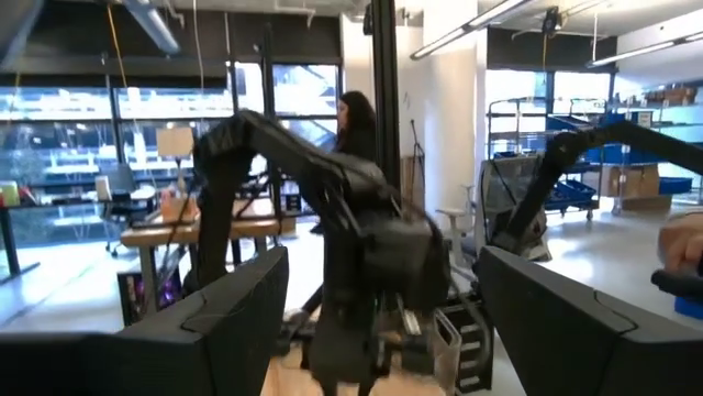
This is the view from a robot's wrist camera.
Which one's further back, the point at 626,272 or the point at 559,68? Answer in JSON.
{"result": "point at 559,68"}

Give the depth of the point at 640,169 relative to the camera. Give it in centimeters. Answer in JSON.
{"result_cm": 491}

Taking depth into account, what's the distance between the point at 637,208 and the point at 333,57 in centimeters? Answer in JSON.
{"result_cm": 473}

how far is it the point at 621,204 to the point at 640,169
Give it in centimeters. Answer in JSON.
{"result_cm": 53}

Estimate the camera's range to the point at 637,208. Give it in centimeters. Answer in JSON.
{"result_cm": 495}

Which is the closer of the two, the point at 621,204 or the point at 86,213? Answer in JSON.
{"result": "point at 86,213"}

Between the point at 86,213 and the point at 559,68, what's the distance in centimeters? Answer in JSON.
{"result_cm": 635}

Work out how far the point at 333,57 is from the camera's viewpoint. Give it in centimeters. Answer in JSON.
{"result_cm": 477}

